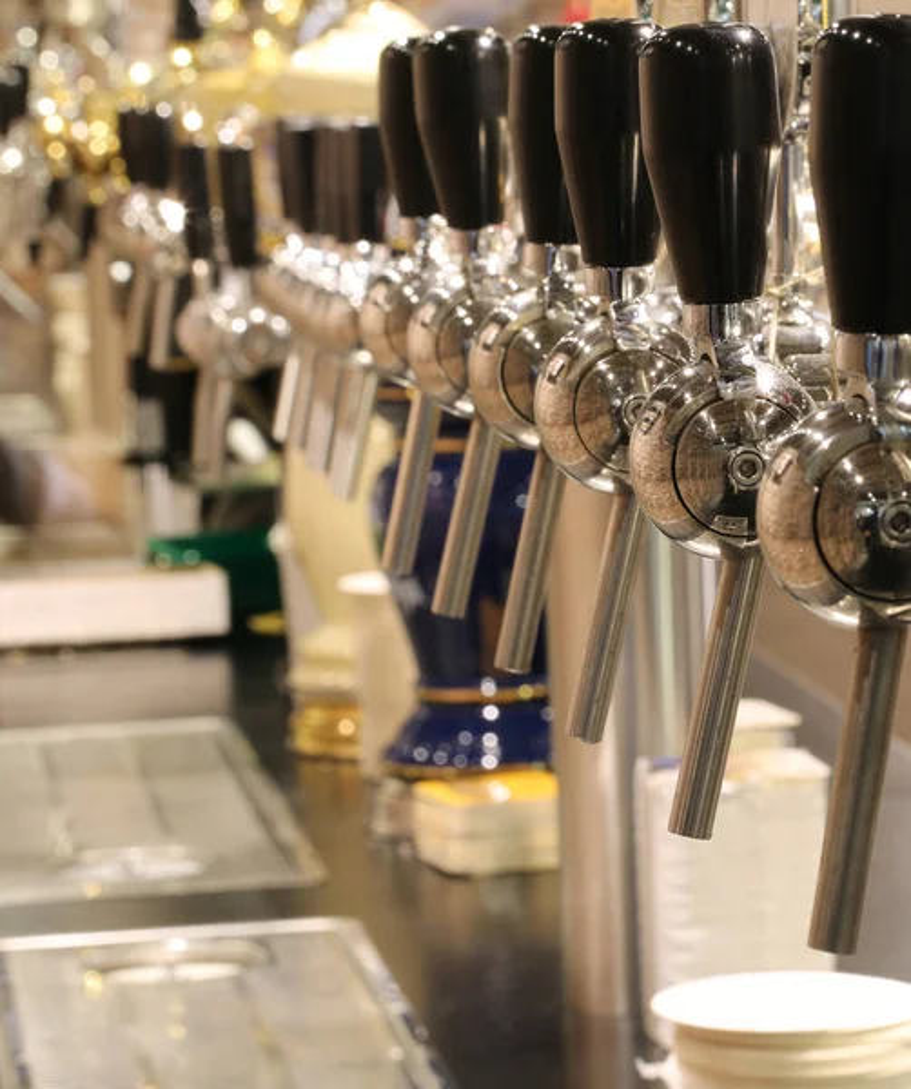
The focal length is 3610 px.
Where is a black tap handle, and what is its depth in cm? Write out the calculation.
Pixel: (712, 155)
Edges: (705, 24), (719, 300)
Apparent span = √((719 − 705)² + (300 − 24)²) = 276 px
Physical span ≈ 9.2 cm
Depth = focal length × physical span ÷ apparent span = 3610 × 9.2 ÷ 276 = 120.3 cm
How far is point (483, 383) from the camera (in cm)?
140.5
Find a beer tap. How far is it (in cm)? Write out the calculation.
Pixel: (728, 367)
Edges: (706, 835), (712, 24)
Apparent span = √((712 − 706)² + (835 − 24)²) = 811 px
Physical span ≈ 27.0 cm
Depth = focal length × physical span ÷ apparent span = 3610 × 27.0 ÷ 811 = 120.2 cm
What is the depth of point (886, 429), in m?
1.098
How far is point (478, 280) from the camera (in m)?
1.499
